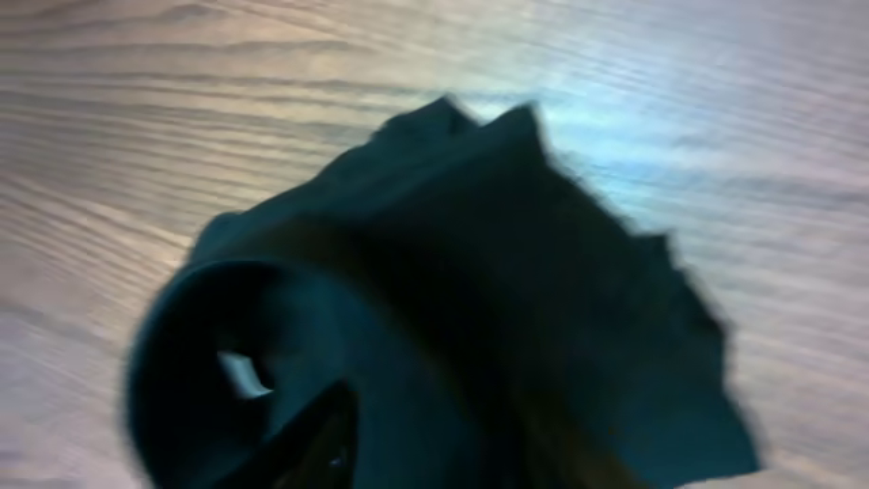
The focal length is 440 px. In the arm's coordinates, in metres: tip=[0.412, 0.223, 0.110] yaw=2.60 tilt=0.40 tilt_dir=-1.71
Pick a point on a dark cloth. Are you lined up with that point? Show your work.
Dark cloth: at (532, 314)
Spot straight below the gripper: (471, 301)
Error right in the picture: about 0.027 m
Error up in the picture: about -0.001 m
Picture right, in the arm's axes = (cos(yaw), sin(yaw)) = (cos(2.60), sin(2.60)) = (-0.857, 0.516)
Picture up, in the arm's axes = (-sin(yaw), cos(yaw)) = (-0.516, -0.857)
Move = error right * picture right + error up * picture up = 0.027 * (-0.857, 0.516) + (-0.001) * (-0.516, -0.857) = (-0.023, 0.015) m
Target = tip + move = (0.412, 0.223) + (-0.023, 0.015) = (0.389, 0.238) m
Distance to move = sqrt((-0.023)^2 + 0.015^2) = 0.027 m
Lined up (within 0.02 m)? 0.027 >= 0.02, so no
